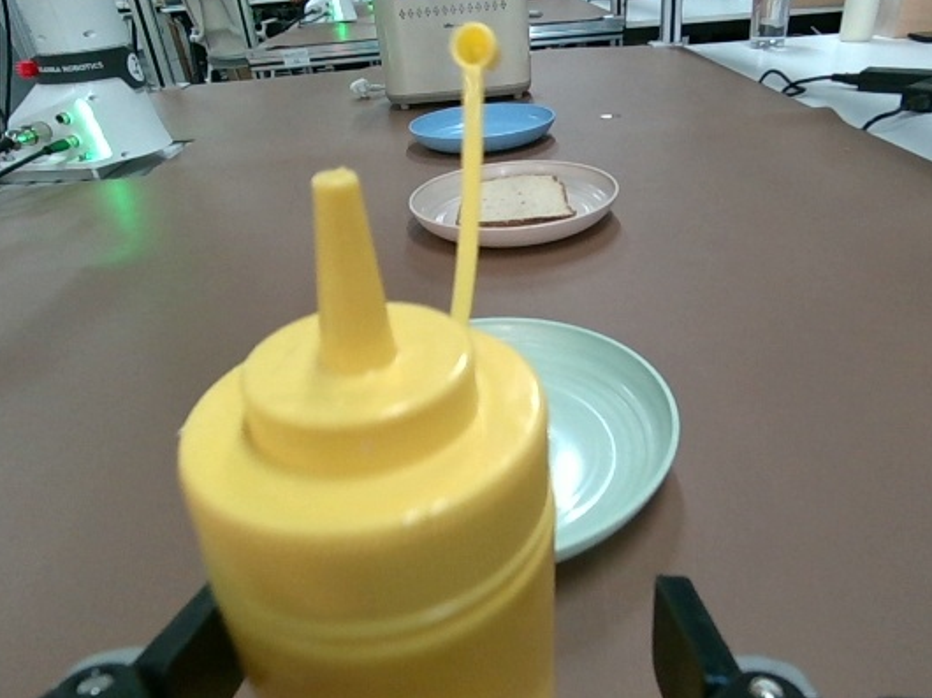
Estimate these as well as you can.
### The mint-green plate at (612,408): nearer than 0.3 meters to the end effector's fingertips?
Yep

